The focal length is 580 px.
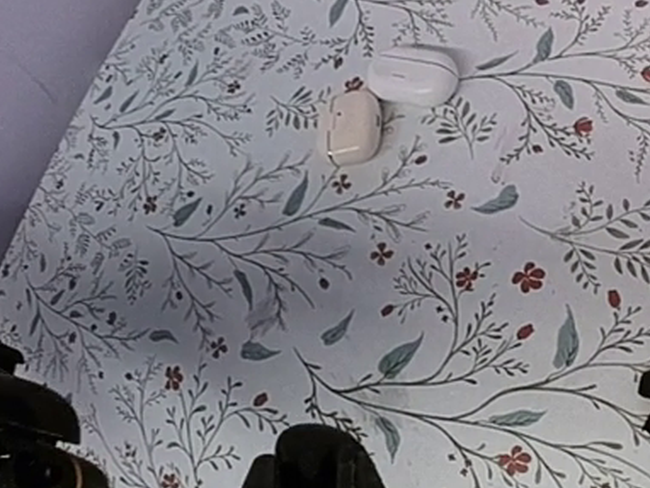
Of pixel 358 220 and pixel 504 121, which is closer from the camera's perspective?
pixel 504 121

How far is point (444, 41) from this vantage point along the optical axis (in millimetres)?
382

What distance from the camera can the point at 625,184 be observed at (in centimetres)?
28.2

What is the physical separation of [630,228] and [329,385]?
190 mm

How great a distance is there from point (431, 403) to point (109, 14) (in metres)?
0.67

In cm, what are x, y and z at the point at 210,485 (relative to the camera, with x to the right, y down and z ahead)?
(-7.3, 16.0, 35.5)

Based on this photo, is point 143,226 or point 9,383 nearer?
point 9,383

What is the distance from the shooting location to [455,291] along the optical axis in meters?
0.32

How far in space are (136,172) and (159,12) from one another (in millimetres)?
231

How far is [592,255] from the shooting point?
11.06 inches

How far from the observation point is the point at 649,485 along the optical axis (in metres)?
0.23

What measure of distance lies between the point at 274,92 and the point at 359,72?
7.9cm

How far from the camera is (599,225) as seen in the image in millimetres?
284

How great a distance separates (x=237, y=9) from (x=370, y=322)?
357 mm

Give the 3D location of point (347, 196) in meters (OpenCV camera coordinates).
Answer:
(0.015, -0.031, 0.380)

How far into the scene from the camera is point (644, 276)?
26.2cm

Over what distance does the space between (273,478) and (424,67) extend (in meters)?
0.32

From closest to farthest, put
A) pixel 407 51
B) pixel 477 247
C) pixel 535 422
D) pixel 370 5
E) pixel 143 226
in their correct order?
pixel 535 422, pixel 477 247, pixel 407 51, pixel 370 5, pixel 143 226

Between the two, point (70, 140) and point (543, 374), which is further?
point (70, 140)

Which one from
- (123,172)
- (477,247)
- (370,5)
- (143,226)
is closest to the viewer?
(477,247)

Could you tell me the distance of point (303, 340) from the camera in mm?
359

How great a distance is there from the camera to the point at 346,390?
331 millimetres

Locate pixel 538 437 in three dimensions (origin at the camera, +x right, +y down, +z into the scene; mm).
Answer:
(105, 97, 265)
